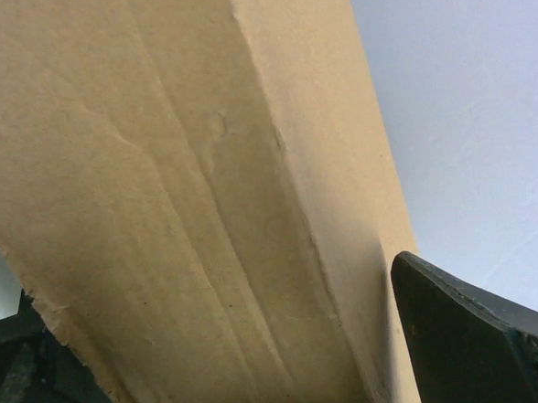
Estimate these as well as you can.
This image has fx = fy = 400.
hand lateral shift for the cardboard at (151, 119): 2.2 centimetres left.
